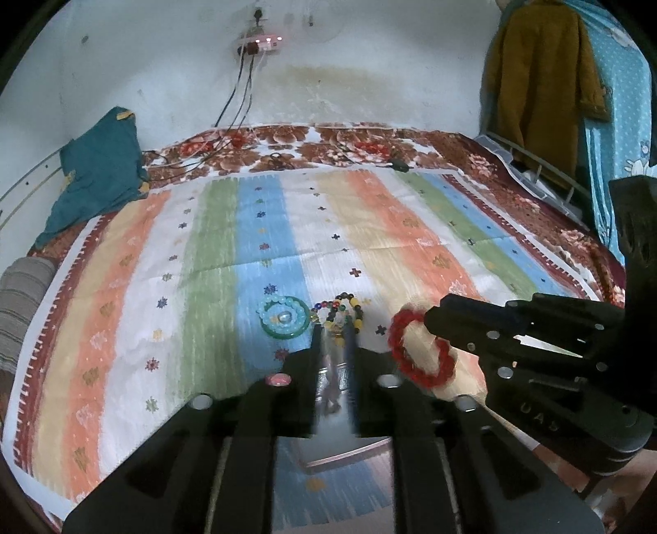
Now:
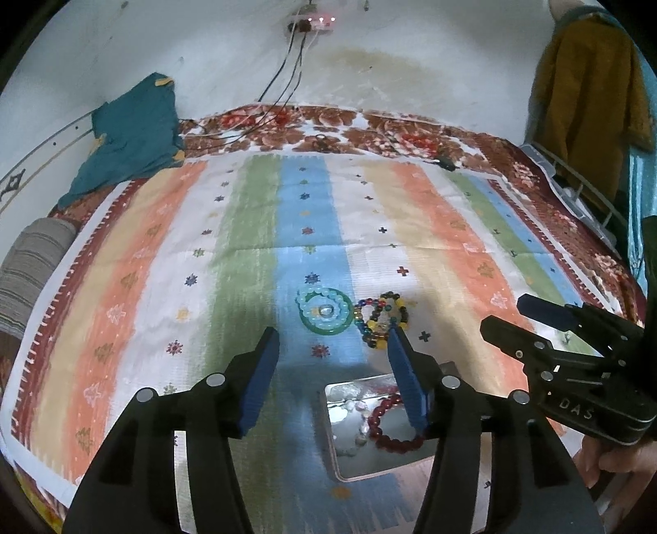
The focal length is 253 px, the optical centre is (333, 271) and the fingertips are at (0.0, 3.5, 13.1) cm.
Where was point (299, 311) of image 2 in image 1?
[259, 320]
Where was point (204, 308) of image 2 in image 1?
[176, 327]
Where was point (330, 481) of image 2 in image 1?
[303, 475]
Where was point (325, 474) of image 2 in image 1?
[298, 469]
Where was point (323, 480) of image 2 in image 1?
[297, 475]
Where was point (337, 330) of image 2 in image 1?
[296, 333]
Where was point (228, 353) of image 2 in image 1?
[199, 365]
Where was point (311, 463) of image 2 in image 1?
[283, 460]
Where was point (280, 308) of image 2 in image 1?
[242, 320]
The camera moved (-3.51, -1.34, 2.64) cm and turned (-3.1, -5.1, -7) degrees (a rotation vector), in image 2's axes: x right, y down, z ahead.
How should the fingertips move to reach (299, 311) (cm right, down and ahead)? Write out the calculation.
In image 1: (259, 320)
Lens distortion: too large to triangulate
Estimated depth ~ 33.3 cm
Right of the camera = (x - centre x) * depth / focal length = (299 - 333) * 33.3 / 253 = -4.5 cm
Down from the camera = (y - centre y) * depth / focal length = (311 - 271) * 33.3 / 253 = 5.3 cm
Offset = (right, down, depth) - fingertips = (-4.5, 5.3, 33.3) - (0.0, 3.5, 13.1) = (-4.5, 1.8, 20.2) cm
Between the fingers? no
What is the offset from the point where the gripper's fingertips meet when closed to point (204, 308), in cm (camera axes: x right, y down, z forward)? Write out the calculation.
In image 1: (176, 327)
Lens distortion: too large to triangulate
Estimated depth ~ 31.2 cm
Right of the camera ~ -17.7 cm
Down from the camera ~ 5.1 cm
Offset = (right, down, depth) - fingertips = (-17.7, 5.1, 31.2) - (0.0, 3.5, 13.1) = (-17.7, 1.6, 18.1) cm
Between the fingers? no
